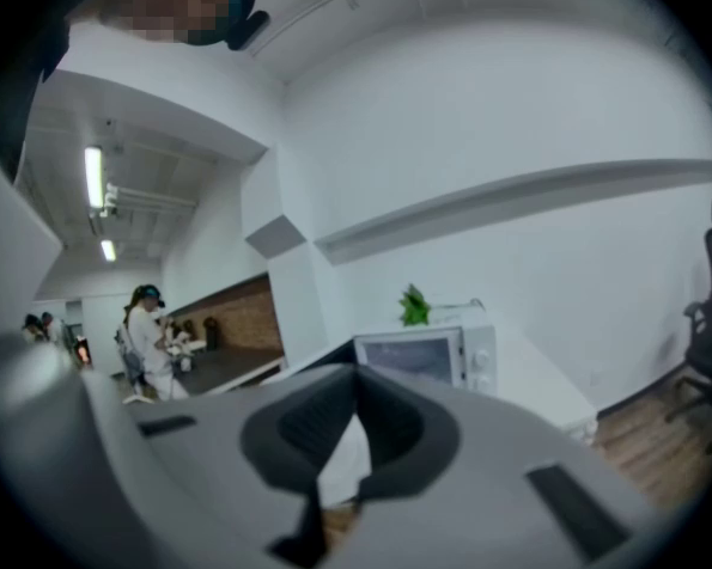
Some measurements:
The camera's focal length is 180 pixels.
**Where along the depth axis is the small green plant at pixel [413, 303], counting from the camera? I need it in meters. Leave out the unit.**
0.563

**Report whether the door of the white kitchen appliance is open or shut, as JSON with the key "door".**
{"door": "shut"}

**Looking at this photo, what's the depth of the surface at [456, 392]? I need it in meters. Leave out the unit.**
0.069

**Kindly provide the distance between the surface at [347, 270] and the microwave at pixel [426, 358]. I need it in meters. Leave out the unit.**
0.726

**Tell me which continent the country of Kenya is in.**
Kenya is in Africa.

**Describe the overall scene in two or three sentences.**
A wide-angle view past grey gripper jaws shows a bright indoor space with white walls and a wood-look floor. A white appliance sits on a surface near the middle, with something green and leafy on top. On the left, a person in white stands by a long dark counter, with other people farther back.

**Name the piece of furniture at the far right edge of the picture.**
A black office chair

